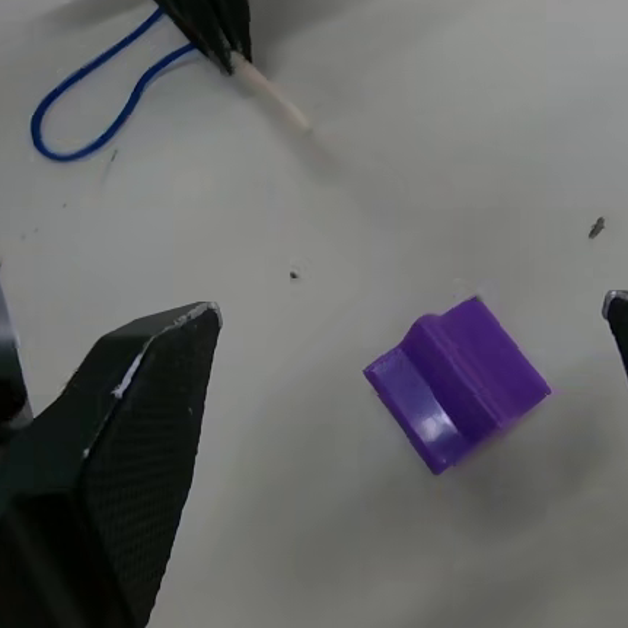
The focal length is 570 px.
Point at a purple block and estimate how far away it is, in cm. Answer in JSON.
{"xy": [458, 381], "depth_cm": 12.0}
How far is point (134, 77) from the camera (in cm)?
19.7
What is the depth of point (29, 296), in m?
0.163
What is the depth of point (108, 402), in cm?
6.3
